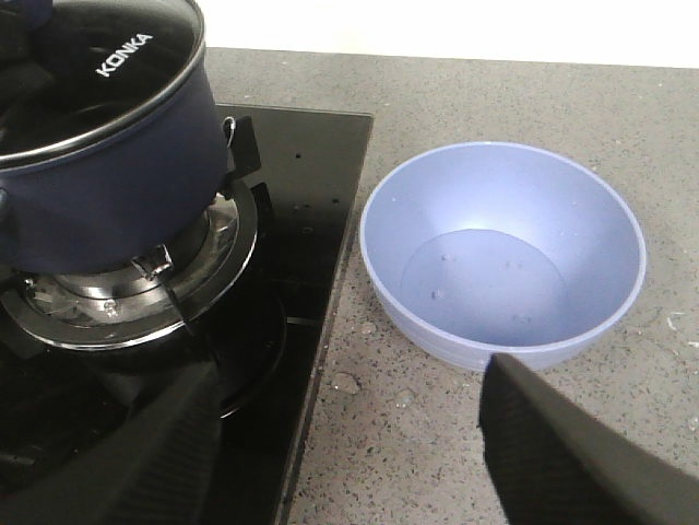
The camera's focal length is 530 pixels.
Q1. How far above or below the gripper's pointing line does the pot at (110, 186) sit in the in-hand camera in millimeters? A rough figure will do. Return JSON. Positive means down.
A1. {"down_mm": -9}

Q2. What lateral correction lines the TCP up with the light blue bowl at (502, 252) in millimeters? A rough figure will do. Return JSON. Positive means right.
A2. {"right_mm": 104}

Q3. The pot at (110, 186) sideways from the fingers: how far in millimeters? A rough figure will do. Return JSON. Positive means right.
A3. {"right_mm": -115}

